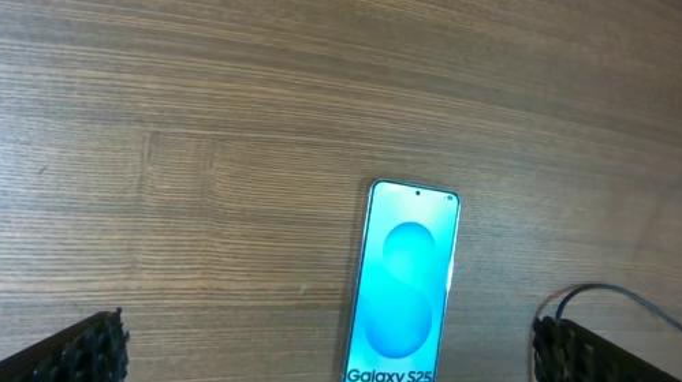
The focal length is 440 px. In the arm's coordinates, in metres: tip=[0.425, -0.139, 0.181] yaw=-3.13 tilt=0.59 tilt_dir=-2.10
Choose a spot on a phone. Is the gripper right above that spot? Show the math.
Phone: at (413, 213)
Going straight down, the gripper lands at: (238, 245)
Offset right in the picture: about 0.118 m
Offset up in the picture: about 0.020 m
Picture right, in the arm's axes = (cos(yaw), sin(yaw)) = (cos(-3.13), sin(-3.13)) = (-1.000, -0.012)
Picture up, in the arm's axes = (-sin(yaw), cos(yaw)) = (0.012, -1.000)
Move = offset right * picture right + offset up * picture up = 0.118 * (-1.000, -0.012) + 0.020 * (0.012, -1.000) = (-0.118, -0.021) m
New position = tip + move = (0.425, -0.139) + (-0.118, -0.021) = (0.307, -0.160) m
Distance to move = sqrt((-0.118)^2 + (-0.021)^2) = 0.120 m
Lined up (within 0.02 m)? 0.120 >= 0.02, so no
